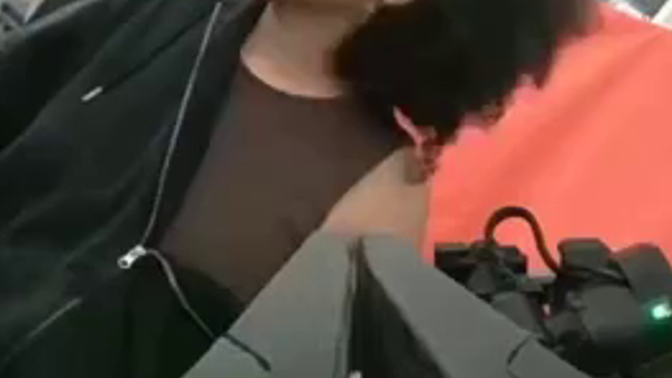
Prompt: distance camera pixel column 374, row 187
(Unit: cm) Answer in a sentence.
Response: The distance from the camera to pixel column 374, row 187 comes out to 60.8 centimetres.

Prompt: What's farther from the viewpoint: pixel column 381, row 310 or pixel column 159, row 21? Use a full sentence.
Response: Comparing pixel column 381, row 310 with pixel column 159, row 21, the object at greater depth is pixel column 159, row 21.

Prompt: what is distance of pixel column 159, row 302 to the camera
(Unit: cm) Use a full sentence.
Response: From where the picture was taken, pixel column 159, row 302 is about 53.7 centimetres away.

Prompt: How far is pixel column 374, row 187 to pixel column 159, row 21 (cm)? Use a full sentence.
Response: In the real scene, pixel column 374, row 187 and pixel column 159, row 21 are separated by 21.5 centimetres, point to point.

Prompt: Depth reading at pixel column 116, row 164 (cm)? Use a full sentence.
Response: Looking through the camera, pixel column 116, row 164 is about 58.2 centimetres away.

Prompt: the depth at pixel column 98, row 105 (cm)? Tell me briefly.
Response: The depth of pixel column 98, row 105 is 60.7 centimetres.

